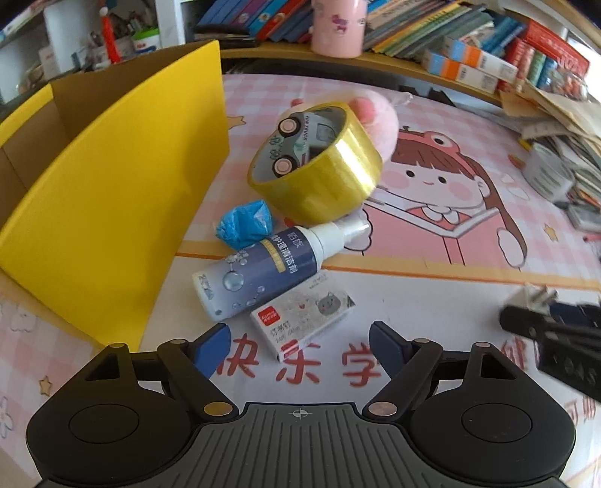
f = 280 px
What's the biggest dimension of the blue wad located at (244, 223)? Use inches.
close to 1.4 inches

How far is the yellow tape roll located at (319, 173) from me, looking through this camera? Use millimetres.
About 149 millimetres from the camera.

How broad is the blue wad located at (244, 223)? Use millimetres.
About 25 millimetres.

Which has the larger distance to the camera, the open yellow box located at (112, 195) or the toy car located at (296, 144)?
Farther: the toy car

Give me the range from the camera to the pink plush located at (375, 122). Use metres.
Its depth is about 0.196 metres.

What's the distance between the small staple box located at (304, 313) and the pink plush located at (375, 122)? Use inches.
Close to 6.0 inches.

